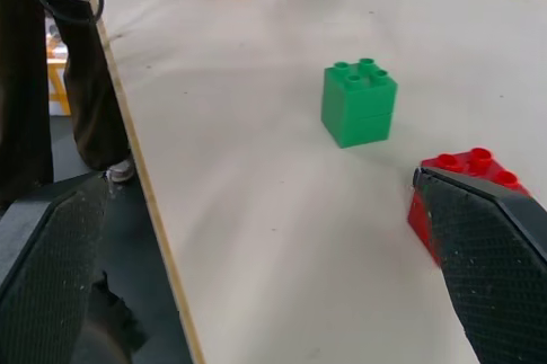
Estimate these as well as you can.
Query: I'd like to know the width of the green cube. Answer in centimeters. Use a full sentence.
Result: A gripper closing on the green cube needs an opening of about 4.2 centimeters.
